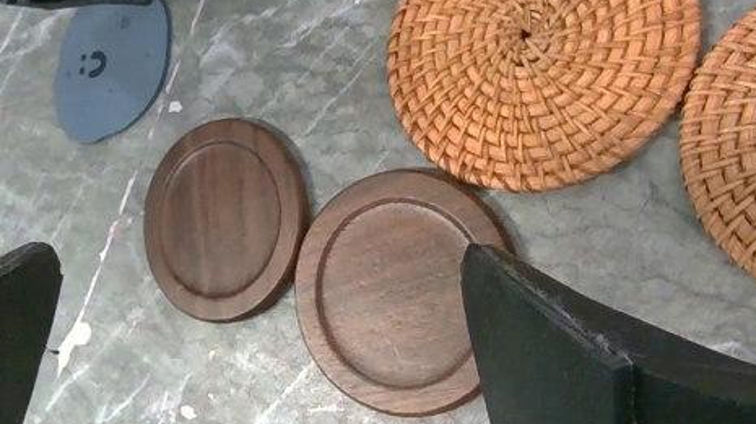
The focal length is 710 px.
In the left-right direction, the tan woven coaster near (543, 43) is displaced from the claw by 95 mm to the right.
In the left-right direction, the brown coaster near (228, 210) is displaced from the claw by 20 mm to the left.
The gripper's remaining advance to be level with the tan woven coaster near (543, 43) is 109 mm.
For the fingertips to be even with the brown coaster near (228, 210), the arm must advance 105 mm.
